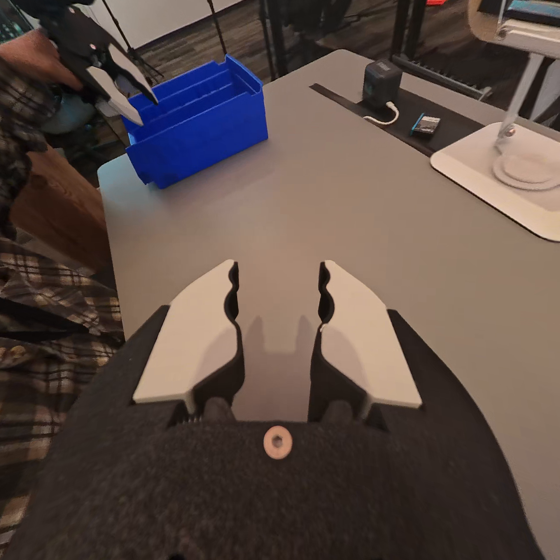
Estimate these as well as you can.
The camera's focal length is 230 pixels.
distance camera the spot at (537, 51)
24.8 cm

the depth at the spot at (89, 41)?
35.6 cm

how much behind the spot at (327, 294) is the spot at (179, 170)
39.3 cm

